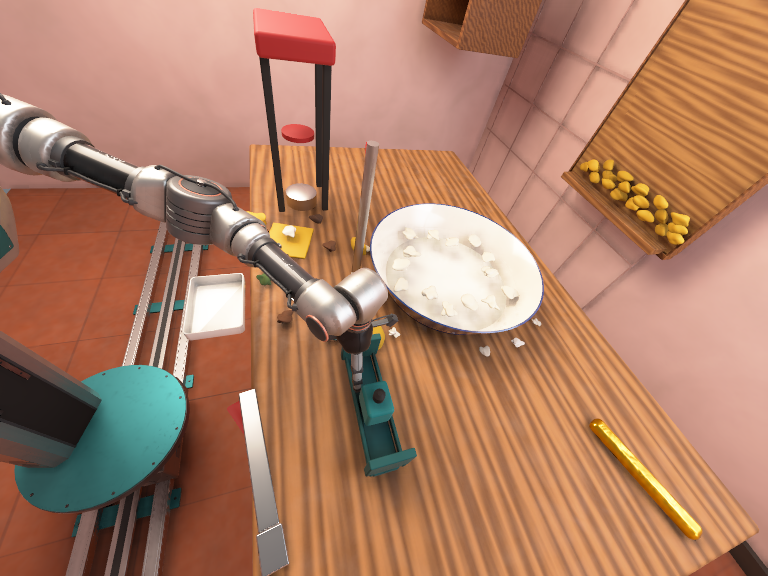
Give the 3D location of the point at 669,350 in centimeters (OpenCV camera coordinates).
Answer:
(133.3, 29.2, 137.9)

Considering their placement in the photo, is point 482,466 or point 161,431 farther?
point 161,431

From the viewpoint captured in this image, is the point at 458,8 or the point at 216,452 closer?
the point at 216,452

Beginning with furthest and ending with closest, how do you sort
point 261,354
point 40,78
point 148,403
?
point 40,78 → point 148,403 → point 261,354

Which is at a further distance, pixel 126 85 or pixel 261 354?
pixel 126 85

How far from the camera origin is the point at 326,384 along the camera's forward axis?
700mm

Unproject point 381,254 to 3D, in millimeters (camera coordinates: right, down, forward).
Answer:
(-8, -107, 948)

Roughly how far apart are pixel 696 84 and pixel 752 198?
18.48 inches

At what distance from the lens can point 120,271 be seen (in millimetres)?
1608

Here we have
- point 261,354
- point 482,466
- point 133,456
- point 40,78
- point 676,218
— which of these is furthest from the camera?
point 40,78

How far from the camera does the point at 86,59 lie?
1.51 metres

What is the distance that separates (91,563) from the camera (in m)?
0.92

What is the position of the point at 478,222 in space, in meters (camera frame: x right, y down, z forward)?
(0.344, -0.239, 1.077)

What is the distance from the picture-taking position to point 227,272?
172.2 cm

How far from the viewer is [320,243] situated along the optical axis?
1.00 meters

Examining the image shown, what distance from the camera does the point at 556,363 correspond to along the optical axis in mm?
847

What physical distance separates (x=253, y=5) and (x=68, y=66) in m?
1.00

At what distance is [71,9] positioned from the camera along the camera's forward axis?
137.8 centimetres

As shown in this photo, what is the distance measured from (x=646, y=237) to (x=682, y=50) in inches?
27.69

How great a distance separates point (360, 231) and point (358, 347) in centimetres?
32.8

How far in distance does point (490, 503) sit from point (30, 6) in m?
2.61

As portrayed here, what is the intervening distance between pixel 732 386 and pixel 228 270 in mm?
2430

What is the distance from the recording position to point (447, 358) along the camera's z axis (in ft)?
2.62
